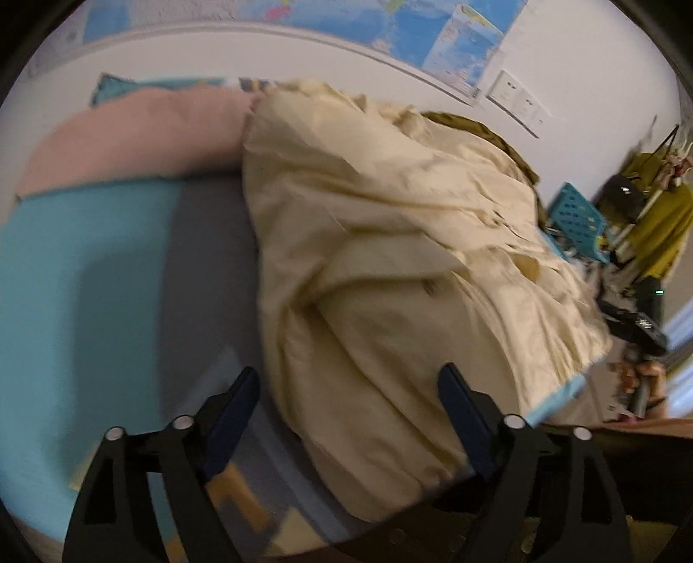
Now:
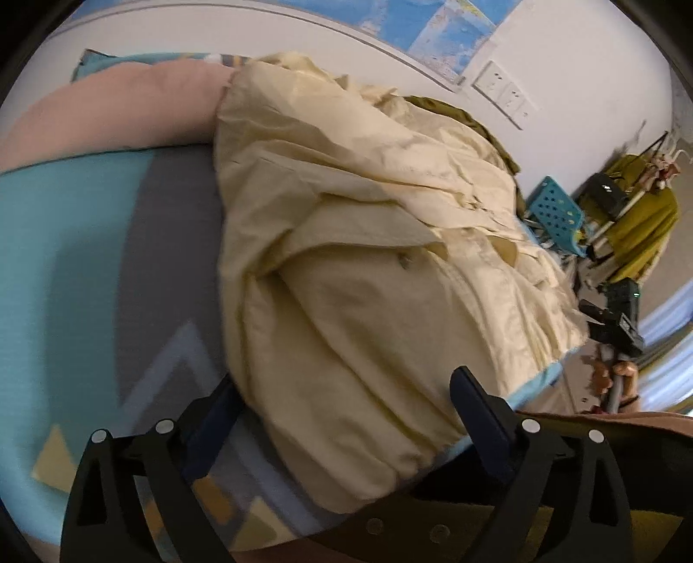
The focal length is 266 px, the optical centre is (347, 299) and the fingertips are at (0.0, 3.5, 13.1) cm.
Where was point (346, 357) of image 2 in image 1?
[377, 382]
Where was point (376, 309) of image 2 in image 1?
[405, 337]
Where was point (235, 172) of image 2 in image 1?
[266, 204]
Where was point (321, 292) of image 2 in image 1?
[354, 322]
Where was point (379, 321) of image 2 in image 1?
[407, 348]
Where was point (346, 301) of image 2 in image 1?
[377, 331]
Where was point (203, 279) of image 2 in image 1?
[242, 309]
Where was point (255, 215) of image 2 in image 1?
[290, 252]
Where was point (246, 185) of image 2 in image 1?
[278, 220]
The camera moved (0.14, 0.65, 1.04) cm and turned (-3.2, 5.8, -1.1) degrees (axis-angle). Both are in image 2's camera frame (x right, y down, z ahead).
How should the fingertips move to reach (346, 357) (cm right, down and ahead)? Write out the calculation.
In image 1: (377, 382)
Lens distortion: small
Without the rotation = (377, 382) rotated by (3.2, -5.8, 1.1) degrees = (348, 366)
Disparity in y = 366 - 357 = 9 px, too small to triangulate
Estimated depth ≈ 10.7 cm
Right of the camera = (x - centre x) × depth / focal length = (346 - 347) × 10.7 / 266 = 0.0 cm
Down from the camera = (y - centre y) × depth / focal length = (357 - 299) × 10.7 / 266 = 2.3 cm
Offset = (right, down, depth) - fingertips = (0.0, 2.3, 10.7) - (0.0, 3.5, 13.1) = (0.0, -1.2, -2.4) cm
Between the fingers? maybe
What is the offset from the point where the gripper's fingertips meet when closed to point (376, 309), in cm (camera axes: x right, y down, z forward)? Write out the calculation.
In image 1: (405, 337)
Lens distortion: small
Without the rotation = (405, 337) rotated by (3.2, -5.8, 1.1) degrees = (376, 322)
Disparity in y = 322 - 309 = 13 px
Pixels from centre = 322 - 299 = 23 px
Depth = (focal length × move down - pixels from centre × move ahead) / disparity = (266 × 0.65 - 23 × 1.04) / 13 = (172.9 - 23.92) / 13 = 148.98 / 13 = 11.5 cm
Right of the camera = (x - centre x) × depth / focal length = (376 - 347) × 11.5 / 266 = 1.3 cm
Down from the camera = (y - centre y) × depth / focal length = (309 - 299) × 11.5 / 266 = 0.4 cm
Offset = (right, down, depth) - fingertips = (1.3, 0.4, 11.5) - (0.0, 3.5, 13.1) = (1.3, -3.1, -1.6) cm
Between the fingers? no
